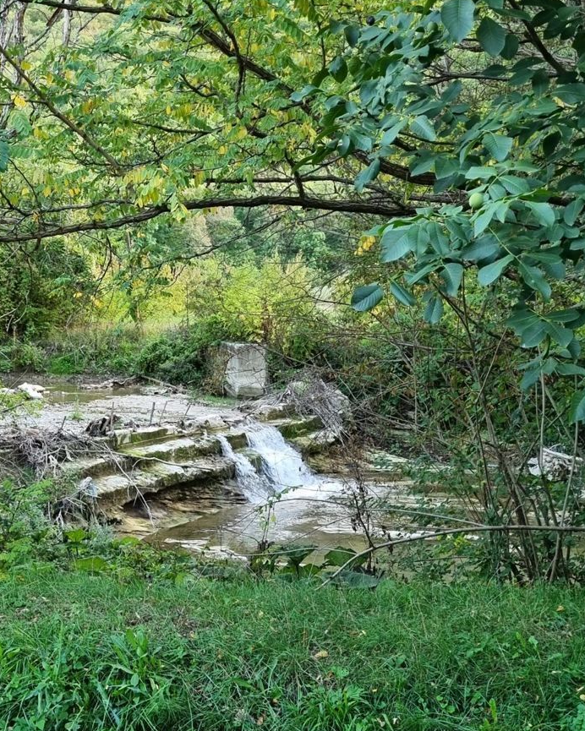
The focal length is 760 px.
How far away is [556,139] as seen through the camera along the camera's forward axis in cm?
290

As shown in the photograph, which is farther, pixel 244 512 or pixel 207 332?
pixel 207 332

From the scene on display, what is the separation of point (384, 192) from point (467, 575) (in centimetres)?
282

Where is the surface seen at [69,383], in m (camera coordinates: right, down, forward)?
(-5.32, 0.42, 18.05)

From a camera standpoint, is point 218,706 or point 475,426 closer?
point 218,706

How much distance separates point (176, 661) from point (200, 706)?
11.8 inches

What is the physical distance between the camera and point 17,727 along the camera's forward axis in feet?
10.7

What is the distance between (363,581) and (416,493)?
1185 millimetres

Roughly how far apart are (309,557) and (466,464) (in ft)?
9.02

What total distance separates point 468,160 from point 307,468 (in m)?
10.1

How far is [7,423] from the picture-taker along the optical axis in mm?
9563

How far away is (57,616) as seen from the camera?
4029mm

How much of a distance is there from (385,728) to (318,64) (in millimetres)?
4369

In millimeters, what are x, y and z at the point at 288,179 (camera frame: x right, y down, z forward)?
(-26, -1289, 5238)

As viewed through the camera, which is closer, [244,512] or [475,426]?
[475,426]

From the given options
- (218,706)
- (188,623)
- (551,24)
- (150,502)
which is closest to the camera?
(551,24)

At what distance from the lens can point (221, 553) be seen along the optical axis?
26.2 ft

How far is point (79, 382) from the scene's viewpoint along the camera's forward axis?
18.2 m

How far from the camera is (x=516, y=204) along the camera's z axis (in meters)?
2.06

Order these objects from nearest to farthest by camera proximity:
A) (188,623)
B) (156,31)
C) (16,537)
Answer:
(188,623) → (156,31) → (16,537)

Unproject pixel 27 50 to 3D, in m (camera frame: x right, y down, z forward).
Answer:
(-1.84, -2.19, 5.23)

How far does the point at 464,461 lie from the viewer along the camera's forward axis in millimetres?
5766

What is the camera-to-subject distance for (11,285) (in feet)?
55.4
